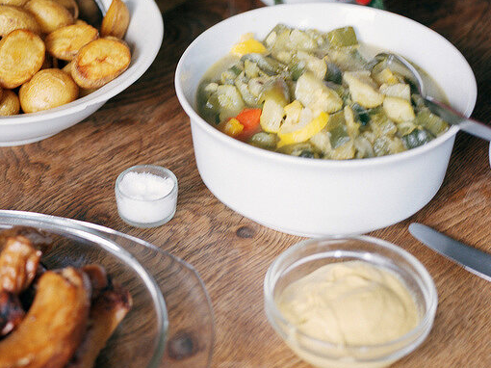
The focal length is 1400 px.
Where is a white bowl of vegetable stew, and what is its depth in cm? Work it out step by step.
Pixel: (299, 154)
Opposite edges: (189, 118), (469, 114)
Size in the image = √((469 - 189)² + (118 - 114)²) = 280 px
Real size ≈ 19.9 cm
Distance from the camera = focal length · real size / size in the image = 1400 · 19.9 / 280 = 99.5 cm
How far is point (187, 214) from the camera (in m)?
1.040
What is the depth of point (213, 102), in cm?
103.9
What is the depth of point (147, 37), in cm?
112.8
